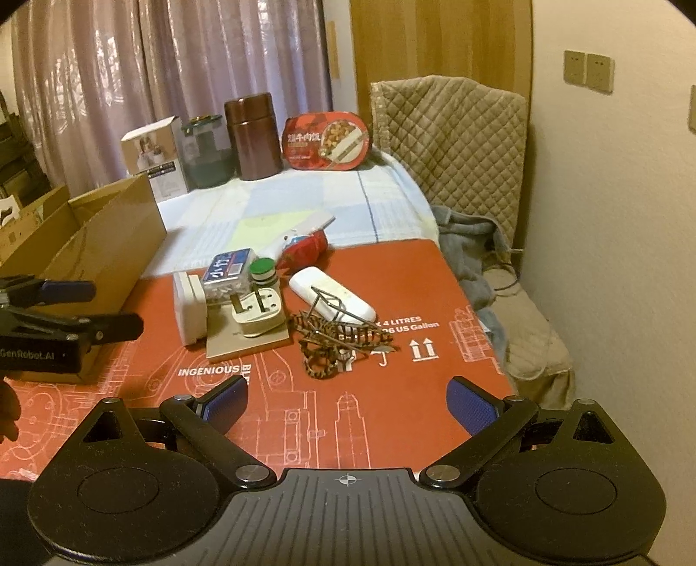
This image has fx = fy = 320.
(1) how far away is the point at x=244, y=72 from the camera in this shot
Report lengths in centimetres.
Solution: Estimated at 119.0 cm.
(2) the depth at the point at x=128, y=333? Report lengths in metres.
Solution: Around 0.177 m.
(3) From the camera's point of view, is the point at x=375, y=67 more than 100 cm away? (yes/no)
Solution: no
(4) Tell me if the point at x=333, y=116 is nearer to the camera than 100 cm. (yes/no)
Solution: yes
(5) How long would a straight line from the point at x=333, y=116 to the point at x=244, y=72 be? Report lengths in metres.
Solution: Estimated: 1.005 m.
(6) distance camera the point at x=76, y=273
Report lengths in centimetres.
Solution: It's about 27.5 cm away.
